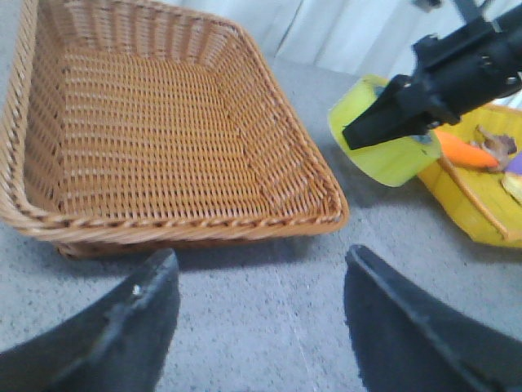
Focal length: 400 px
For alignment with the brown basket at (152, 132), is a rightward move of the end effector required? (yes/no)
no
